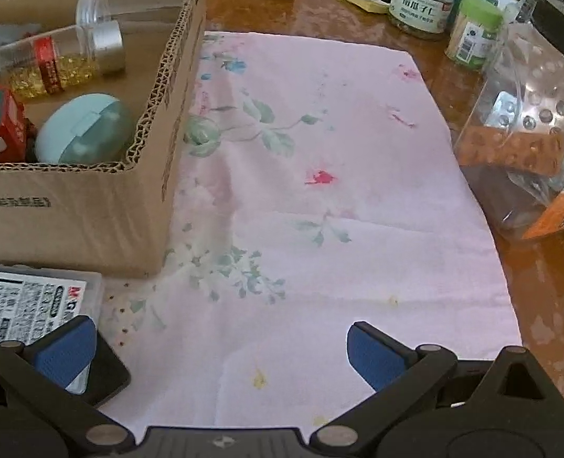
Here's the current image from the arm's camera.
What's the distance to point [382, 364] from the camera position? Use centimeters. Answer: I'd say 11.1 centimeters.
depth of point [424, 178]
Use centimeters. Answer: Close to 24.9 centimeters.
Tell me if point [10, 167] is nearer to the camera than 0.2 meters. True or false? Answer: true
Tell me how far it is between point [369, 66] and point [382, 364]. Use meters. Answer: About 0.288 meters apart.
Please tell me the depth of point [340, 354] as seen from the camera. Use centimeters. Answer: Point [340, 354] sits about 17.4 centimeters away.
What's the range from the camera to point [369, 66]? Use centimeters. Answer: I'd estimate 32.6 centimeters.
